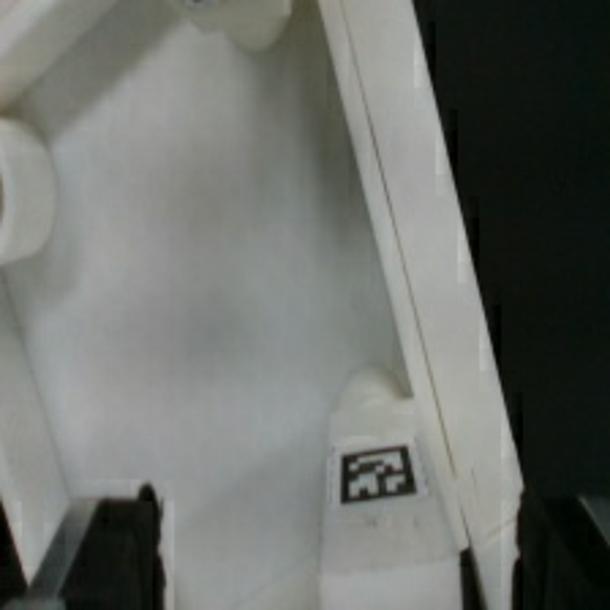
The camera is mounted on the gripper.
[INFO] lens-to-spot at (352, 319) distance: 179 millimetres
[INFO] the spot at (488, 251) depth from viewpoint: 172 millimetres
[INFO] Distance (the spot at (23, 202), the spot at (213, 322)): 75 millimetres
